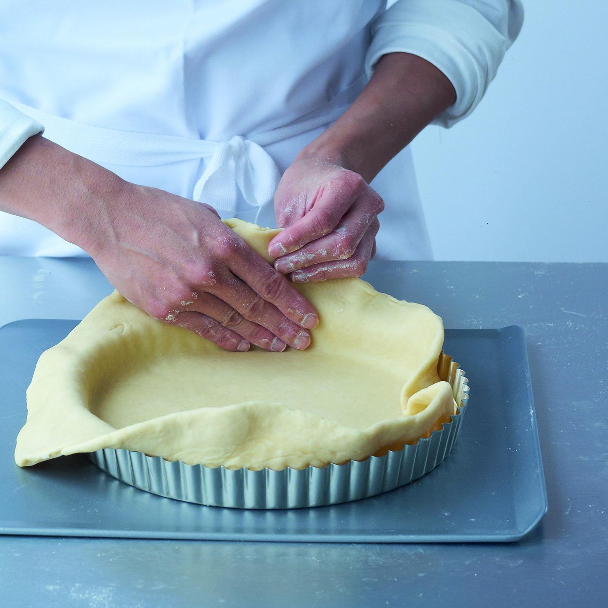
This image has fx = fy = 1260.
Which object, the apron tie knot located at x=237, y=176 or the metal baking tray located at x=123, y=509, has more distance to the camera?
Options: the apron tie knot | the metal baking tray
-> the apron tie knot
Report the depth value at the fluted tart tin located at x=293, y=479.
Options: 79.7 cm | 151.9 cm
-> 79.7 cm
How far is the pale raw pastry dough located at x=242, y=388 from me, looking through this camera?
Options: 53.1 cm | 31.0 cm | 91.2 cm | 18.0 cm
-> 91.2 cm
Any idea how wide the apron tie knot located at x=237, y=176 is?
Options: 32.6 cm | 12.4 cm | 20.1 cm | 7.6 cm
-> 7.6 cm
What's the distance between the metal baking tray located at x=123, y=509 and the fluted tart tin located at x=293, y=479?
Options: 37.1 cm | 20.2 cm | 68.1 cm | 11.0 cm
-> 11.0 cm
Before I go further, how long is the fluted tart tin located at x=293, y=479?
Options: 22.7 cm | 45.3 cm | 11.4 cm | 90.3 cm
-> 22.7 cm
